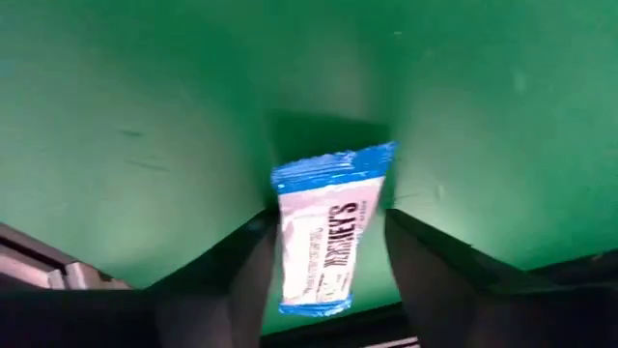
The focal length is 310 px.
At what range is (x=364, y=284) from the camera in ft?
0.475

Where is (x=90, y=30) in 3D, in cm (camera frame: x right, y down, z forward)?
(-4.4, -2.9, 6.3)

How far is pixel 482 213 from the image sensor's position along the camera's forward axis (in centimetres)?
10.8

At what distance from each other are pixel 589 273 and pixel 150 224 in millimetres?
181

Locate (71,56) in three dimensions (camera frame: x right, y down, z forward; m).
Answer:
(-0.051, -0.025, 0.067)

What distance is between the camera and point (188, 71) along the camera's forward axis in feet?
0.230

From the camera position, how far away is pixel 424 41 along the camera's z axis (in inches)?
2.62

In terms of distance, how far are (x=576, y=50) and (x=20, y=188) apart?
0.499ft

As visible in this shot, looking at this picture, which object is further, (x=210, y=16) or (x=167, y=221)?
(x=167, y=221)

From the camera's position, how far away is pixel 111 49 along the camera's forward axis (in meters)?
0.066

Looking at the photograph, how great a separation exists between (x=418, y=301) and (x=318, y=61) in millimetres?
66

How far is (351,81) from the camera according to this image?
73 millimetres

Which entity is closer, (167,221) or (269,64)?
(269,64)

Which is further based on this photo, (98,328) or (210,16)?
(210,16)

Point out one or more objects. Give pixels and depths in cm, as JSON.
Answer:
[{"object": "blue-and-white candy bar", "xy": [328, 237], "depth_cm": 10.2}]

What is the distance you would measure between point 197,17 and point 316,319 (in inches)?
6.28

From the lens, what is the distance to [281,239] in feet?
0.365

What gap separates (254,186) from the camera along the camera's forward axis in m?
0.096
